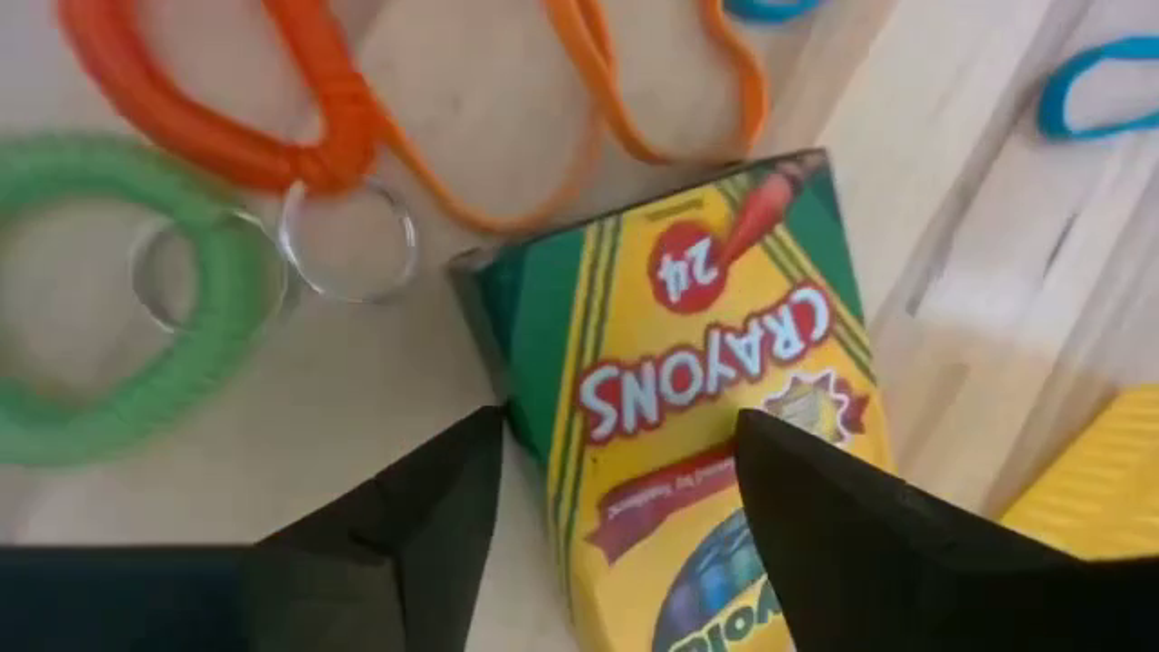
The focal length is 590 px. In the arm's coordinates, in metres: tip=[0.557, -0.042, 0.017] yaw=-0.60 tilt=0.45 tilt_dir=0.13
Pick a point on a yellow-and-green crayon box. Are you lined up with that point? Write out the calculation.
Yellow-and-green crayon box: pixel (665, 316)
Spot straight below the gripper: (631, 429)
Offset right in the image ≈ 0.003 m
Offset up in the image ≈ 0.021 m
Image right, in the arm's axes = (cos(yaw), sin(yaw)) = (cos(-0.60), sin(-0.60)) = (0.825, -0.565)
Image up, in the arm's axes = (-sin(yaw), cos(yaw)) = (0.565, 0.825)
Move = offset right · image right + offset up · image up = 0.003 · (0.825, -0.565) + 0.021 · (0.565, 0.825) = (0.014, 0.016) m
Goal = tip + move = (0.557, -0.042) + (0.014, 0.016) = (0.571, -0.026) m
Length of the move = √(0.014² + 0.016²) = 0.021 m
Lined up (within 0.02 m)? 0.021 ≥ 0.02, so no
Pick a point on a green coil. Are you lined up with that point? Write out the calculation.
Green coil: pixel (62, 165)
Spot straight below the gripper: (631, 429)
Offset right in the image ≈ -0.090 m
Offset up in the image ≈ 0.045 m
Image right, in the arm's axes = (cos(yaw), sin(yaw)) = (cos(-0.60), sin(-0.60)) = (0.825, -0.565)
Image up, in the arm's axes = (-sin(yaw), cos(yaw)) = (0.565, 0.825)
Move = offset right · image right + offset up · image up = -0.090 · (0.825, -0.565) + 0.045 · (0.565, 0.825) = (-0.049, 0.088) m
Goal = tip + move = (0.557, -0.042) + (-0.049, 0.088) = (0.508, 0.046) m
Length of the move = √((-0.049)² + 0.088²) = 0.101 m
Lined up (within 0.02 m)? 0.101 ≥ 0.02, so no
